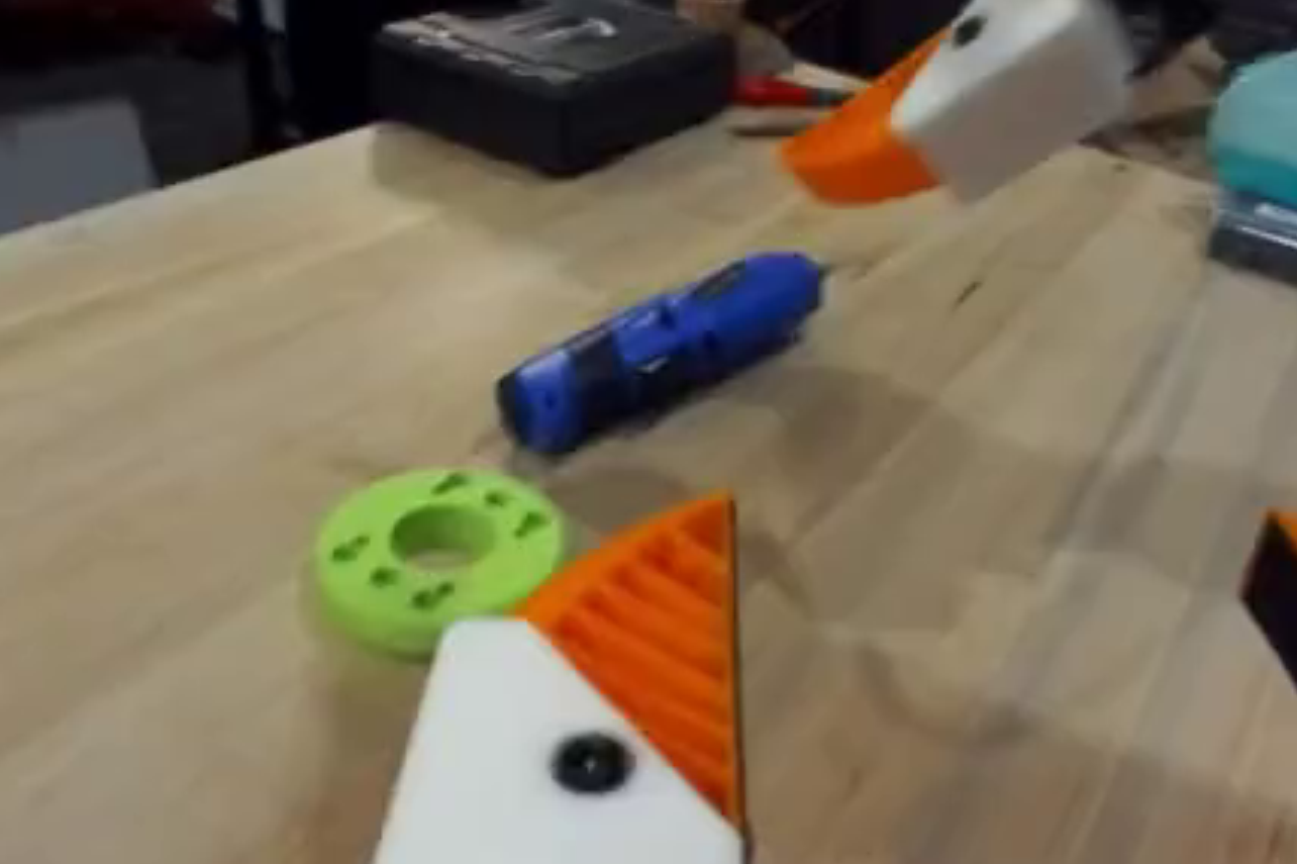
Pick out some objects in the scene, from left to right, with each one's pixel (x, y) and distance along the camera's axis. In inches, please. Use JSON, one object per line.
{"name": "green plastic ring", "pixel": [401, 559], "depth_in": 15.2}
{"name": "blue electric screwdriver", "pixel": [662, 350], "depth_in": 19.7}

